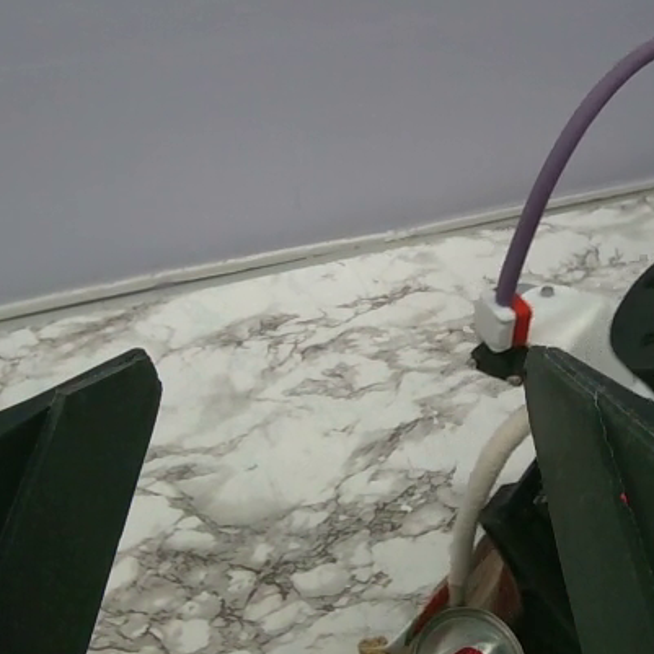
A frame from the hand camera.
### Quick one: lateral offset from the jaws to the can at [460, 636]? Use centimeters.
right 4.8 cm

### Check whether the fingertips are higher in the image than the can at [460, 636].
yes

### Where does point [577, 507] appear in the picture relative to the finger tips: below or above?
below

